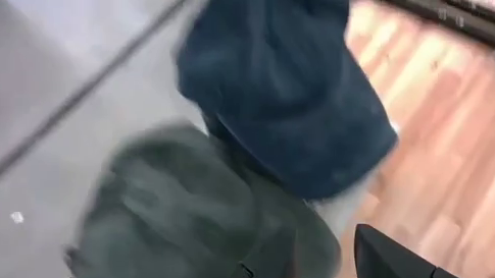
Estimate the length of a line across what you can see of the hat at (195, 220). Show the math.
True span ≈ 22.6 cm
Edges: (90, 206), (337, 241)
Span in pixels = √((337 - 90)² + (241 - 206)²) = 249 px
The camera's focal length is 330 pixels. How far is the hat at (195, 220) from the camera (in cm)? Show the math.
Depth = focal length × true span / span in pixels = 330 × 22.6 / 249 = 30.0 cm
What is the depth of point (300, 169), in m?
0.337
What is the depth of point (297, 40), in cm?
29.3
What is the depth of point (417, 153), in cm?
54.6
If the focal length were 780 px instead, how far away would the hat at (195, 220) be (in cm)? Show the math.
Depth = focal length × true span / span in pixels = 780 × 22.6 / 249 = 70.8 cm
